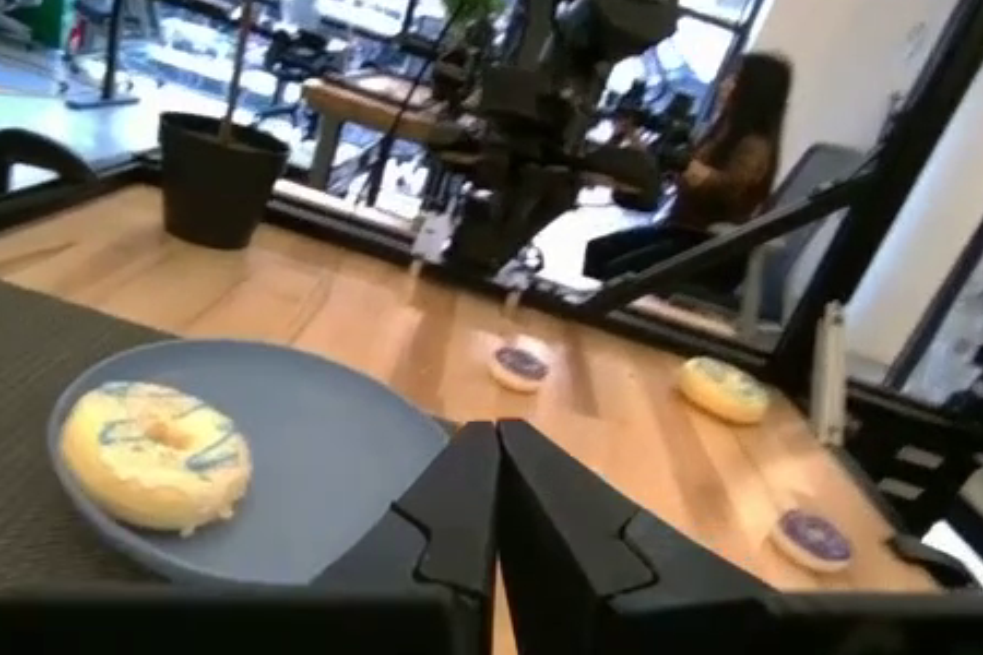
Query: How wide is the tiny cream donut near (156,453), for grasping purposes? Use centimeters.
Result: About 8.0 cm
